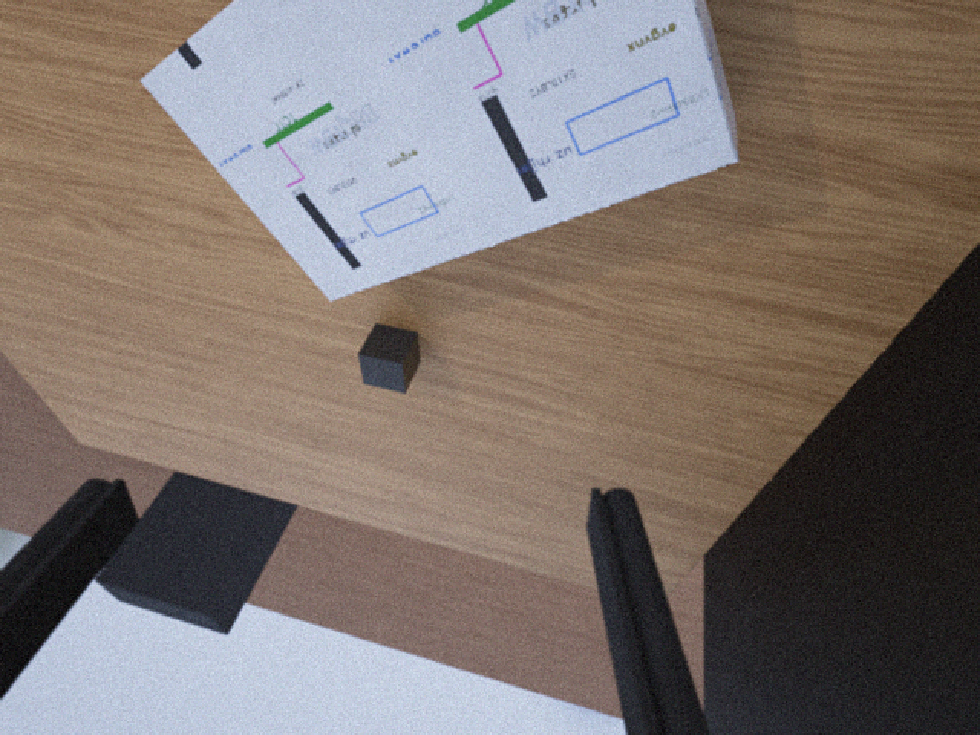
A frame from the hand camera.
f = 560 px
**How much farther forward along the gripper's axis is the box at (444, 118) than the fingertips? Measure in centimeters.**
17.9 centimeters

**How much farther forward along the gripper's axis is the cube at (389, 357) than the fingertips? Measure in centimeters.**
26.3 centimeters

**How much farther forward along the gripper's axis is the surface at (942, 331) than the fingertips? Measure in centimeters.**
24.9 centimeters

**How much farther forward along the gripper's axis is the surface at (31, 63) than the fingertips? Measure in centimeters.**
28.6 centimeters

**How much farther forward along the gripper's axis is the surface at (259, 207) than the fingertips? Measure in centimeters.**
22.2 centimeters

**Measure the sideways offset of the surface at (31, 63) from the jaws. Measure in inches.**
left 9.4 inches

